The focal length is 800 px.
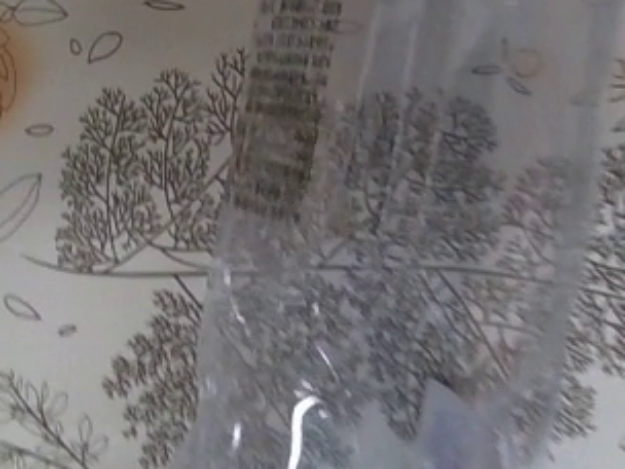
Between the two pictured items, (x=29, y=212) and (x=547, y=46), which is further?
(x=29, y=212)

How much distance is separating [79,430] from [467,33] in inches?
4.40

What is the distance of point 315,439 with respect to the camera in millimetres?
160

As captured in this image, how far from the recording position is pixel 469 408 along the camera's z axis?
0.506ft

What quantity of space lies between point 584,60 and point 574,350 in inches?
2.09

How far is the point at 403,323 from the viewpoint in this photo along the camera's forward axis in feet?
0.51

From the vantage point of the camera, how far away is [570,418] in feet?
0.49

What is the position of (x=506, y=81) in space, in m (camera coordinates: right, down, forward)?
(0.036, -0.029, 0.148)

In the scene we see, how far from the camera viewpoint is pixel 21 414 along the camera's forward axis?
0.563 ft

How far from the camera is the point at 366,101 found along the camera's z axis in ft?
0.50

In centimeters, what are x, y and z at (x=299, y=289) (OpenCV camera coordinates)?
(-0.3, 1.0, 15.8)

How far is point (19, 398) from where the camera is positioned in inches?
6.76

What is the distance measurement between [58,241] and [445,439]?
8.7 cm

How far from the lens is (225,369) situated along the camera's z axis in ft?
0.53

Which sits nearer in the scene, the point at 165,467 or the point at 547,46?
the point at 547,46

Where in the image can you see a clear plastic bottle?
[406,208]

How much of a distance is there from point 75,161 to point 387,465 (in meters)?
0.09
